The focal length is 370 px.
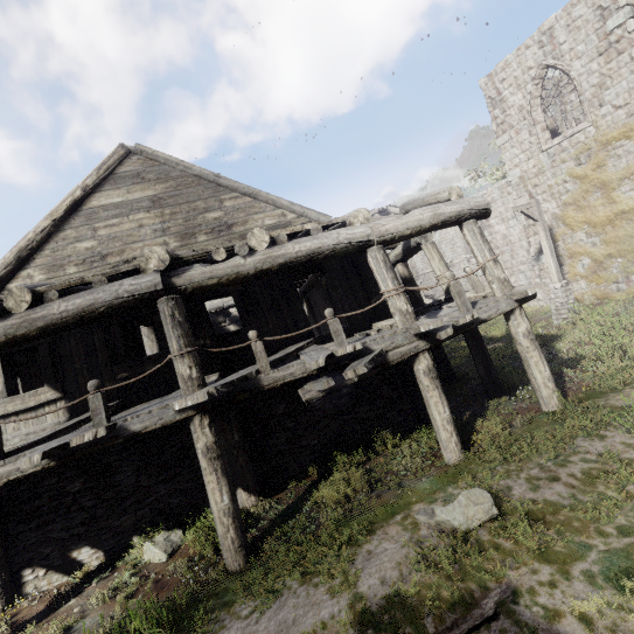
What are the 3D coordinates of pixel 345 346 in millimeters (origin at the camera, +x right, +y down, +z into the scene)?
(543, 534, 6991)

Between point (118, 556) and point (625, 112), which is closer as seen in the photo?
point (118, 556)

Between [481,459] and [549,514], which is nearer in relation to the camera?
[549,514]

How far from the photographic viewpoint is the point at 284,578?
17.5 ft

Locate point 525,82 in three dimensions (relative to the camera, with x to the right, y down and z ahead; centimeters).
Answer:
(899, -1008, 1518)

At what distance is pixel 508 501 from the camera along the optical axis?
5.27 meters

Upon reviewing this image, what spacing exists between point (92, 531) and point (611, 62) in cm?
2058

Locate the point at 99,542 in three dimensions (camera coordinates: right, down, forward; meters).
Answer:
(-4.38, 4.56, 8.04)

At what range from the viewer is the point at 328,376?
22.7 ft

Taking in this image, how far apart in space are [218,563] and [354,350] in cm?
423

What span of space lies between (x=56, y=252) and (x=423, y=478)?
940cm

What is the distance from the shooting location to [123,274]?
7.51 meters

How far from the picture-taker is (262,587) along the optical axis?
17.1ft

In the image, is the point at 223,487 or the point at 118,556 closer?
the point at 223,487

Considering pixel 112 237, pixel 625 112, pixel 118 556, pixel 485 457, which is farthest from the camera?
pixel 625 112

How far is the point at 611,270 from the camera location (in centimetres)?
1431

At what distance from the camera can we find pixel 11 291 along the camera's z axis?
652 centimetres

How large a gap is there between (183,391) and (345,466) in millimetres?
4145

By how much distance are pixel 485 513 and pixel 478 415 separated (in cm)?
463

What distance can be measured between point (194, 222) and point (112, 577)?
7.59 metres

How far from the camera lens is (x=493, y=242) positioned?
20499mm

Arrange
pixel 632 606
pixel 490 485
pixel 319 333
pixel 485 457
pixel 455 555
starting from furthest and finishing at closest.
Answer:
pixel 319 333 → pixel 485 457 → pixel 490 485 → pixel 455 555 → pixel 632 606

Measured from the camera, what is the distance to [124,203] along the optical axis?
9.28m
